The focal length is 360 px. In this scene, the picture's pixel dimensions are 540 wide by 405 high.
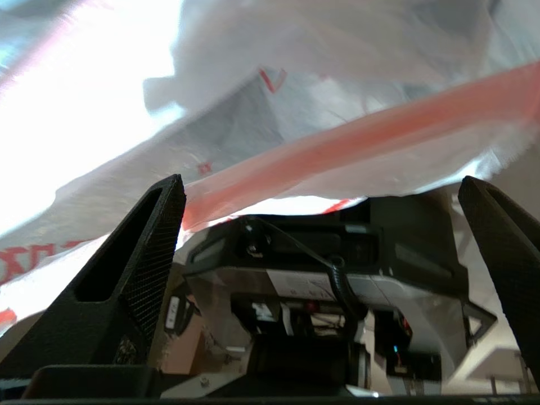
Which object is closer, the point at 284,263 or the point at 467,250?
the point at 284,263

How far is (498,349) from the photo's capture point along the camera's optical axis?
1311mm

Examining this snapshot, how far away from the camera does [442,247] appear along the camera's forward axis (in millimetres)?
563

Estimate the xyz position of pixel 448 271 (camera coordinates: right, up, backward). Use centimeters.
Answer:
(26.7, -10.4, -52.8)

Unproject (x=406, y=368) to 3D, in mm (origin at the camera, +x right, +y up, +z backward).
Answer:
(262, -319, -678)

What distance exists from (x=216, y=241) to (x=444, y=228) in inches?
15.72

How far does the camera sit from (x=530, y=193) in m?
0.622

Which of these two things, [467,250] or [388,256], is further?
[467,250]

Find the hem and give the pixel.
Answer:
[361, 141]

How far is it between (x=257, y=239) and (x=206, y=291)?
7.38 inches

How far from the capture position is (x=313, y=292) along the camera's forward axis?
52.1 cm

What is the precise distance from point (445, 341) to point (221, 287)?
1.330 feet

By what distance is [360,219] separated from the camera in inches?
22.06

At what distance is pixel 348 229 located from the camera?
19.86 inches

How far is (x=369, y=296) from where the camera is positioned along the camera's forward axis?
1.657 ft

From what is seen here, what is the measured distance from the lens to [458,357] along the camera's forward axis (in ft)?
2.268

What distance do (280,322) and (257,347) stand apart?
0.759 ft
